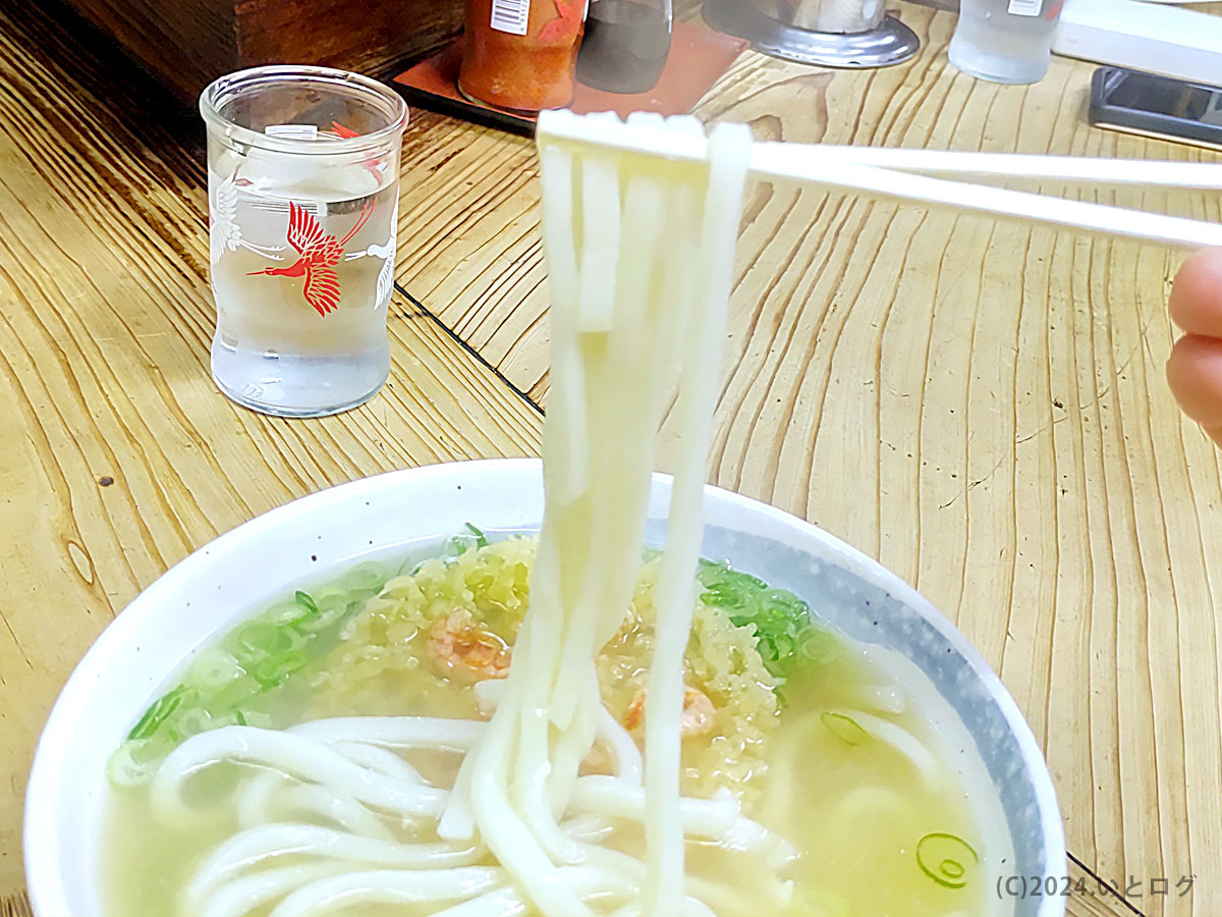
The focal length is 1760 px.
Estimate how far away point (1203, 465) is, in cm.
56.2
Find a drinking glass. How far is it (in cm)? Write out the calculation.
Location: (301, 234)
Endpoints: (299, 416), (301, 68)
Span in pixels = √((301 - 299)² + (416 - 68)²) = 348 px
Real span ≈ 10.6 cm
Distance = focal length · real span / span in pixels = 1760 · 10.6 / 348 = 53.6 cm
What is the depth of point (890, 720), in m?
0.451
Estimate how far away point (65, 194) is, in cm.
62.3
